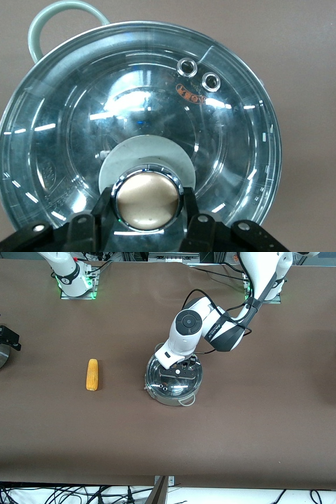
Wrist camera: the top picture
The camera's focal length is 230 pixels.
<question>How wide is the round metal knob at (x=148, y=200) where the fingers would close on it? Round it.</question>
<answer>0.04 m.</answer>
